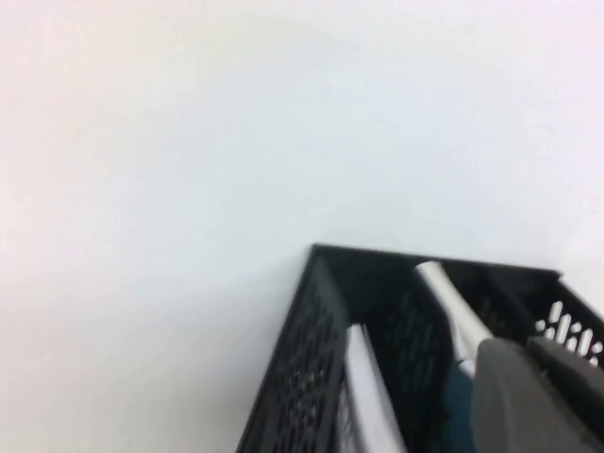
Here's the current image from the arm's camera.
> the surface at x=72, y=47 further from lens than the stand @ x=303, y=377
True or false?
False
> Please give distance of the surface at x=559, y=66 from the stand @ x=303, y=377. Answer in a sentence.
The vector from the surface at x=559, y=66 to the stand @ x=303, y=377 has a length of 28.8 cm.
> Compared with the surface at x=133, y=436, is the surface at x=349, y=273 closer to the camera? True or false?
True
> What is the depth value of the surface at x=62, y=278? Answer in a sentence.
Measured from the camera, the surface at x=62, y=278 is 41.8 cm away.
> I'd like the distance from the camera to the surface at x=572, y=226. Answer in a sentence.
The photo places the surface at x=572, y=226 at a depth of 48.9 cm.
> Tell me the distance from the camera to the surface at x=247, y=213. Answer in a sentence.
The range from the camera to the surface at x=247, y=213 is 42.2 cm.
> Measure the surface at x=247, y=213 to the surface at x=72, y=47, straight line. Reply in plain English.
Straight-line distance, the surface at x=247, y=213 to the surface at x=72, y=47: 15.8 cm.
